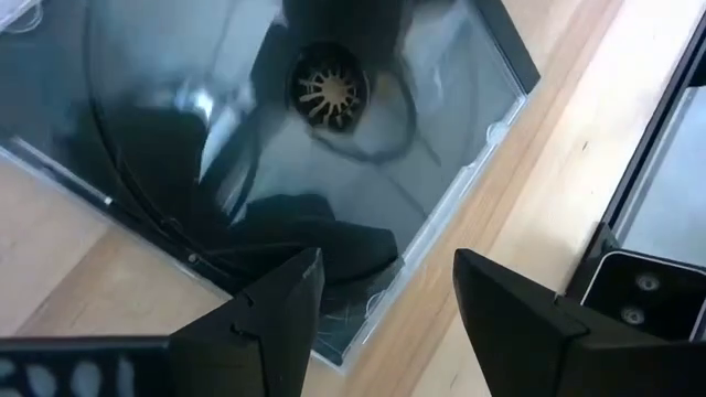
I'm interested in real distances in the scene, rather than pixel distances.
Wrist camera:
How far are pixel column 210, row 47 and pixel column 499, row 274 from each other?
96 millimetres
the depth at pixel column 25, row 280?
88 millimetres
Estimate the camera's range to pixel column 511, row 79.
161 millimetres
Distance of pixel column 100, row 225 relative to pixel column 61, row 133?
24 millimetres
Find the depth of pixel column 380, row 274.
138 millimetres
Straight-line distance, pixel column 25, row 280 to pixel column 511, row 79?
185 millimetres
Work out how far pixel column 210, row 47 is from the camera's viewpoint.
98 millimetres
